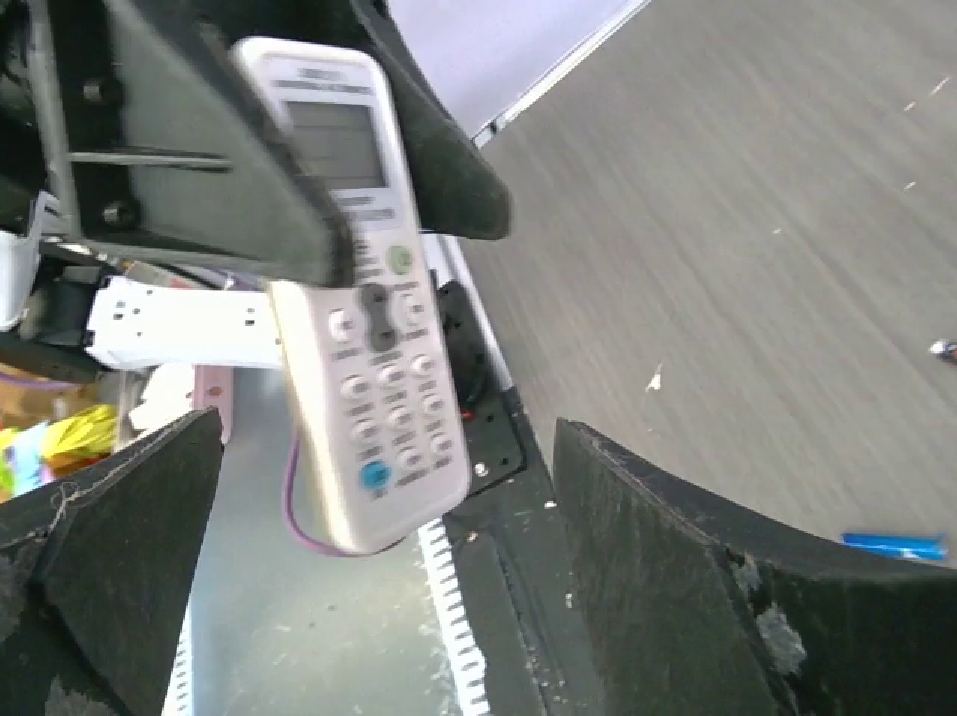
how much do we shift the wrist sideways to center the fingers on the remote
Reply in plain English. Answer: The off-center distance of the remote from the gripper centerline is 6 millimetres to the left.
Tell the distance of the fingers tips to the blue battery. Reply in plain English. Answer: Measured from the fingertips, the blue battery is 328 millimetres away.
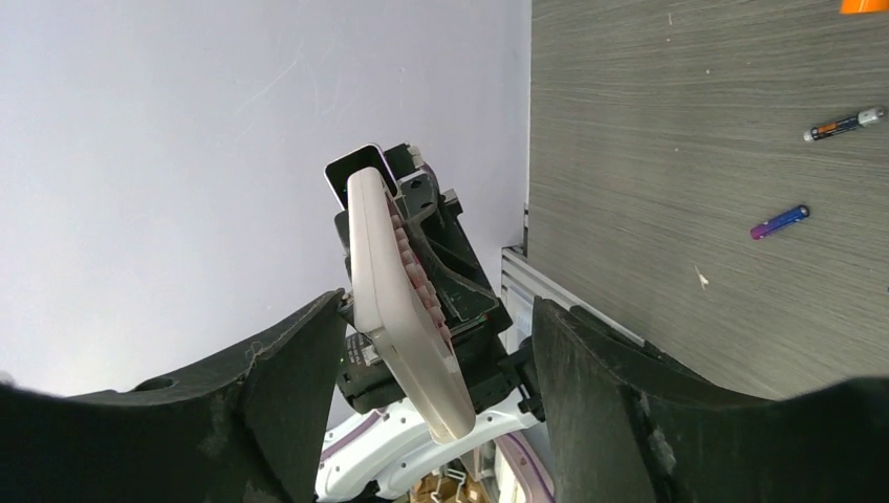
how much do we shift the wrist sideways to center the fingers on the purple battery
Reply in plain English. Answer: The off-center distance of the purple battery from the gripper centerline is 265 millimetres to the right.
